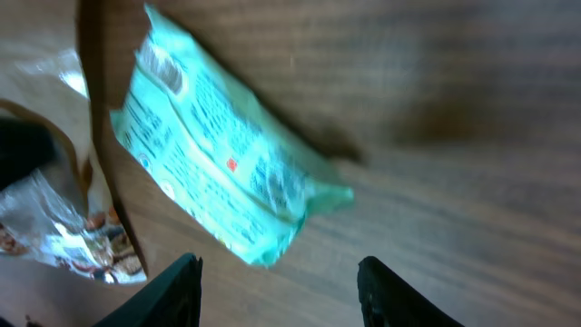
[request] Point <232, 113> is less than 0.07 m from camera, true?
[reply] no
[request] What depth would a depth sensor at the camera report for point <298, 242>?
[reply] 0.162 m
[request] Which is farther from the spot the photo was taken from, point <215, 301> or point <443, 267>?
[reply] point <215, 301>
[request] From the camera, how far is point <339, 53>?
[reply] 0.117 m
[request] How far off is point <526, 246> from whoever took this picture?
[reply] 0.114 m
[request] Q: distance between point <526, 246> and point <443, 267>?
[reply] 0.033 m
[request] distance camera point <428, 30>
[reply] 0.102 m
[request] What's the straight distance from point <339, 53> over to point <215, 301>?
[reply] 0.190 m
